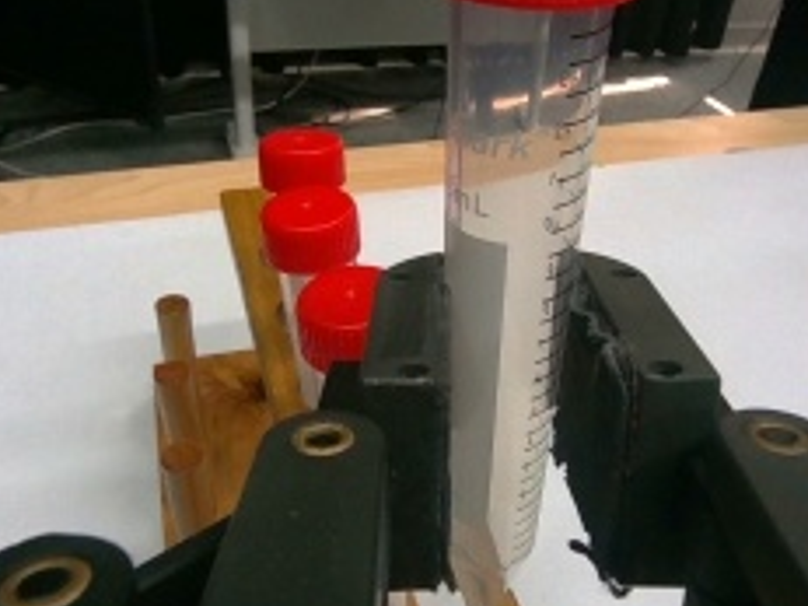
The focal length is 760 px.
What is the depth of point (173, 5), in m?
1.98
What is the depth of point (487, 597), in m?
0.14
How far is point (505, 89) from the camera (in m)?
0.07
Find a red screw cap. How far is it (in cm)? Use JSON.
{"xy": [313, 229], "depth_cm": 15.6}
